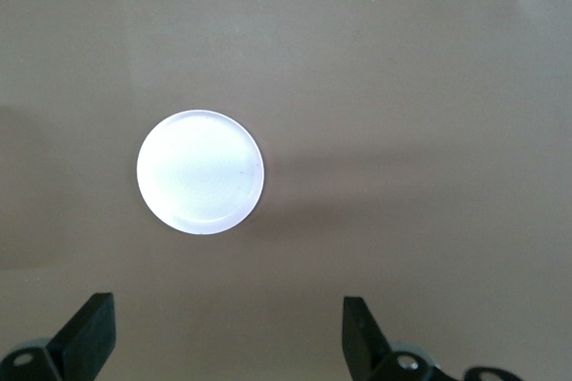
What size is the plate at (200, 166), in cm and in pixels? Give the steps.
Real size: about 18.5 cm
Edges: (137, 171), (263, 171)
Size in the image = 263 - 137 = 126 px
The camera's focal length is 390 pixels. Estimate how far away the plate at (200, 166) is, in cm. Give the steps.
Depth = focal length * real size / size in the image = 390 * 18.5 / 126 = 57.3 cm
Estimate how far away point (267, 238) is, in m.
0.60
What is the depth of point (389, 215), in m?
0.58
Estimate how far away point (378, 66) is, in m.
0.55
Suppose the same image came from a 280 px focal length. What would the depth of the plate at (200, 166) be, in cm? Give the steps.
Depth = focal length * real size / size in the image = 280 * 18.5 / 126 = 41.1 cm
